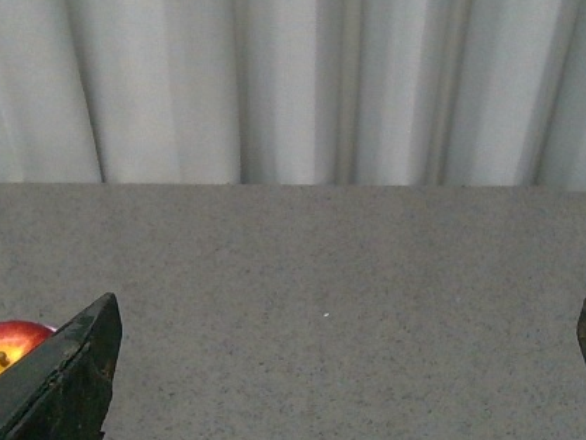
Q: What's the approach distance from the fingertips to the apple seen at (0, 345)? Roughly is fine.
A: It's 17 cm.
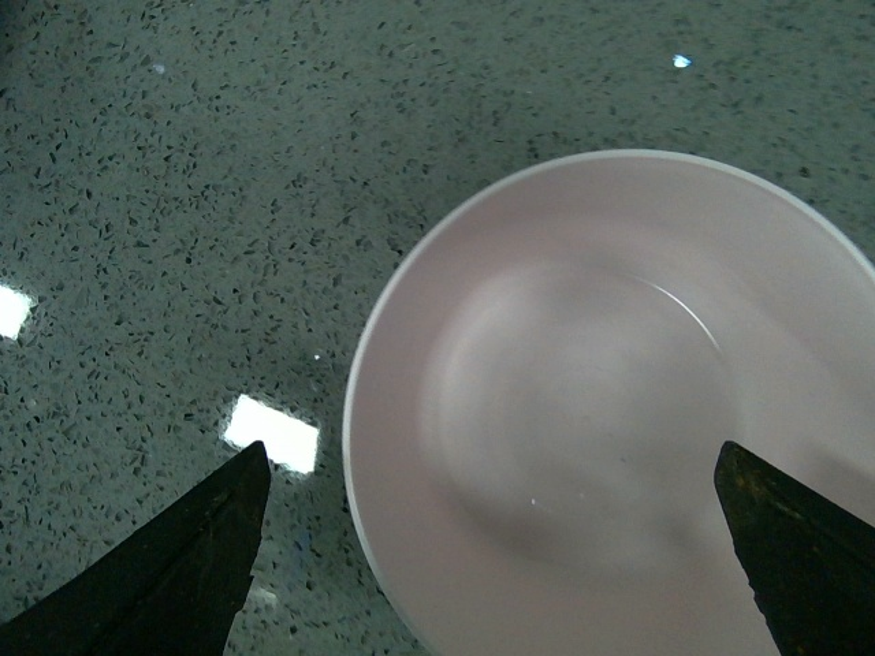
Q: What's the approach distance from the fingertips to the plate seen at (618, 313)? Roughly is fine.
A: It's 6 cm.
